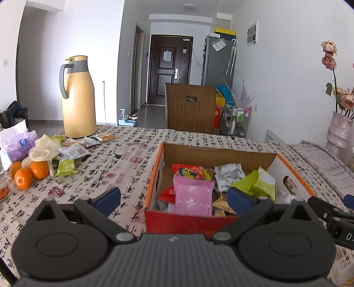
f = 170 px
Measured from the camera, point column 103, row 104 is 264.7 cm away.
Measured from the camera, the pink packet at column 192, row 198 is 26.0 cm away.
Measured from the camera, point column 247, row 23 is 193.3 cm away.
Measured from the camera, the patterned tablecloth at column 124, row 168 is 41.6 cm away.
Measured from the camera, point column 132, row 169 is 41.6 cm away.
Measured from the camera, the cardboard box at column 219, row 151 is 41.8 cm away.
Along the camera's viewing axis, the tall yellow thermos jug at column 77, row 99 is 50.9 cm out.
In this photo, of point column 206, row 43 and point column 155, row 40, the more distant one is point column 155, row 40.
